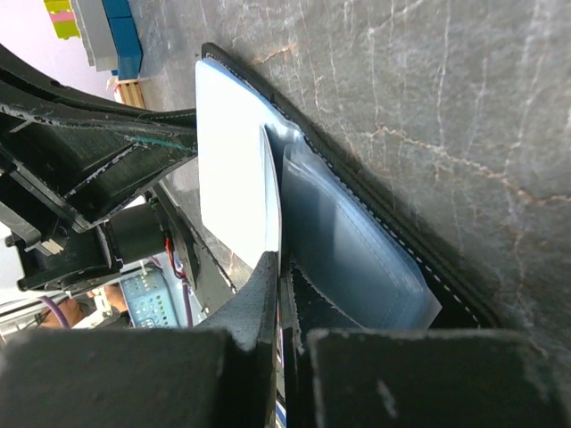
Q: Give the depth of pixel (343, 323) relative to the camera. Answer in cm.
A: around 8.2 centimeters
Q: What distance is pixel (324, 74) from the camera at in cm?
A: around 11.0 centimeters
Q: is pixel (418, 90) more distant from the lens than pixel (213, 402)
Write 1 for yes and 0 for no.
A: 1
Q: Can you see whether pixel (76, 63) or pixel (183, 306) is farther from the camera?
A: pixel (183, 306)
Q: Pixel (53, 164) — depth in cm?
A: around 19.6 centimeters
